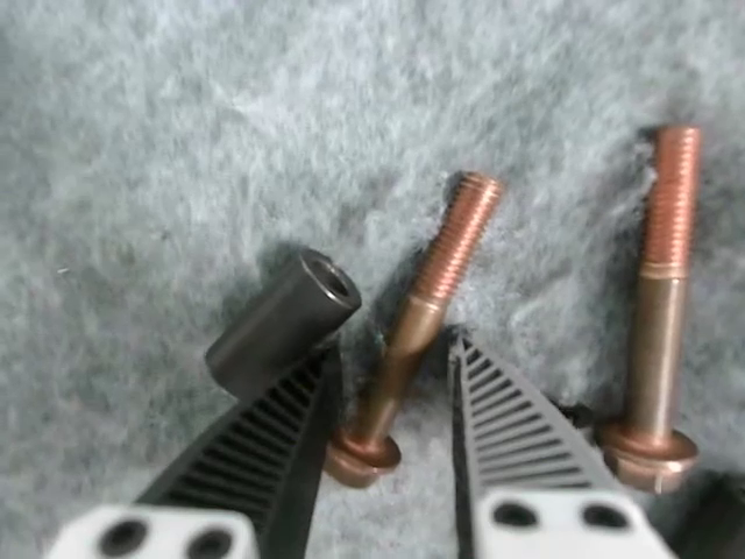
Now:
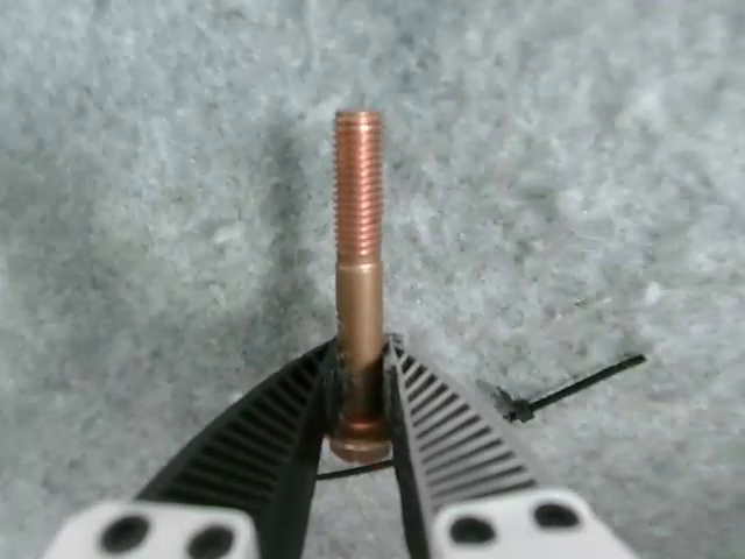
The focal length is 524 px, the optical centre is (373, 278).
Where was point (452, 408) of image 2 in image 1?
on the gripper
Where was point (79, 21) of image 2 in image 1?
out of view
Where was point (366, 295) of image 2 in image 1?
moved
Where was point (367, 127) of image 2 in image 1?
moved
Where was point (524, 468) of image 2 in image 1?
on the gripper
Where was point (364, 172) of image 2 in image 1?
moved
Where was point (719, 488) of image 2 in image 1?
out of view
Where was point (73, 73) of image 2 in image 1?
out of view
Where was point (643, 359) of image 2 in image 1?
out of view
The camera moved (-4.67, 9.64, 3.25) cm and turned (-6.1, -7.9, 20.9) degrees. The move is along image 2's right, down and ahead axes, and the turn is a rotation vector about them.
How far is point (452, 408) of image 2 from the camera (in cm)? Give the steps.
In image 1: it moves with the camera, so can't triangulate
Estimated depth ≈ 9.8 cm
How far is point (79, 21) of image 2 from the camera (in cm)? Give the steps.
In image 1: out of view, so can't triangulate
Estimated depth ≈ 12.7 cm
